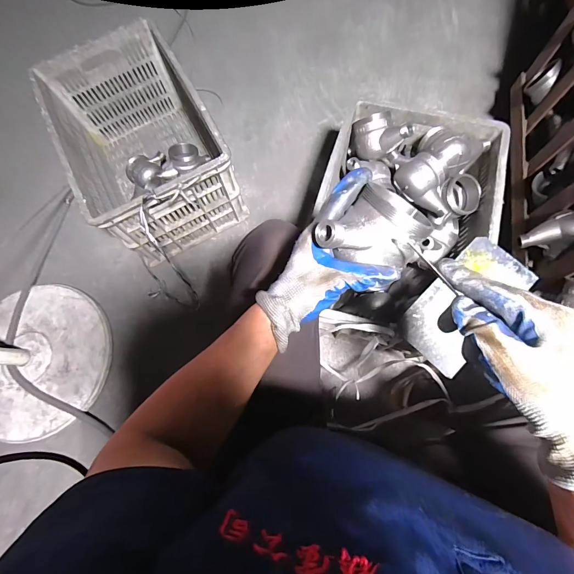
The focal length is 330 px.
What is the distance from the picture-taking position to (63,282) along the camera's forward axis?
873 mm

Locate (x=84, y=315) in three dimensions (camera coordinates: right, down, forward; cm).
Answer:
(-50.0, 7.0, 81.2)

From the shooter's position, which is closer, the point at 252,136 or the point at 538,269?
the point at 538,269

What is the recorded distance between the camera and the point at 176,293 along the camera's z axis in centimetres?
85.9

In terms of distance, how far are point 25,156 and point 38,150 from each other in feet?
0.182

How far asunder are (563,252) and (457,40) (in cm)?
82.2

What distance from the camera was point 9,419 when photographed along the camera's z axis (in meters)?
0.769

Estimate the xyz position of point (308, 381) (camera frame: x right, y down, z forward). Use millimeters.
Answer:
(28, 121, 425)

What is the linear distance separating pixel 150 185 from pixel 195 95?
278 millimetres

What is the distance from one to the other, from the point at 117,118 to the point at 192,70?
293 millimetres

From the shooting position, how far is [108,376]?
0.803 meters

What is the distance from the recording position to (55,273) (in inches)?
34.60

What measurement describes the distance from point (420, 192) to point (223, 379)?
1.756 feet

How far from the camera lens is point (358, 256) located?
0.319m

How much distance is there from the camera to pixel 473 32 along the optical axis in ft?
3.368

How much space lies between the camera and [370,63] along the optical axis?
101.6 centimetres

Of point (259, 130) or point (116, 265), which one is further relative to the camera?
point (259, 130)

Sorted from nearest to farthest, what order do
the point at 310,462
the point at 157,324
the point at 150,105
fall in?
the point at 310,462
the point at 157,324
the point at 150,105

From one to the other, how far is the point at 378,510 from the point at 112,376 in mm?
796

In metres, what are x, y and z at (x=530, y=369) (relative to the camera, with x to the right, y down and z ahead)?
(0.164, 0.056, 0.222)

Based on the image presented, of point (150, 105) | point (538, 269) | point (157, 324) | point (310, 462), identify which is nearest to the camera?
point (310, 462)

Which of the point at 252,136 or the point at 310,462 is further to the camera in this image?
the point at 252,136

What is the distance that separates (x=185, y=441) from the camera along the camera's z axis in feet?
0.914
